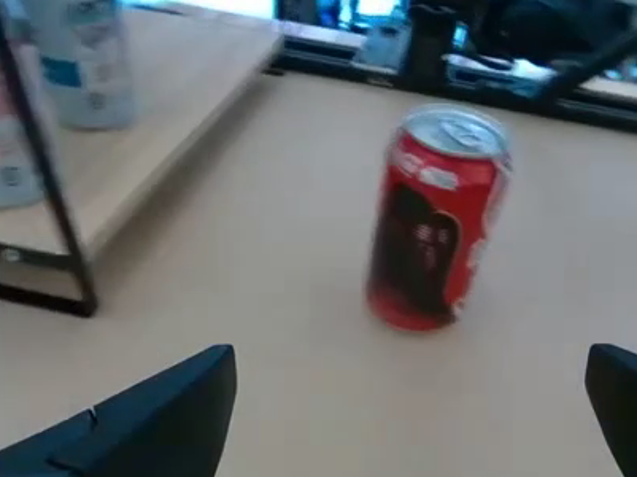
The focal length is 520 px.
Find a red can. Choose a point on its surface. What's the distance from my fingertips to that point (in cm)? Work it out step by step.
Where the fingertips would meet: pixel (412, 368), depth ≈ 11.0 cm
Red can: pixel (447, 161), depth ≈ 25.9 cm
Forward = object depth - fingertip depth = 25.9 - 11.0 = 14.9 cm
Right of the fingertips ≈ 3.1 cm
Down from the fingertips ≈ -7.8 cm
Straight-line distance = √(forward² + right² + down²) = √(14.9² + 3.1² + (-7.8)²) = 17.1 cm
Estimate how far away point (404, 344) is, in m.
0.321
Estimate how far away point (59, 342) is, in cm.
28.6
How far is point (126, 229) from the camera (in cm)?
36.9
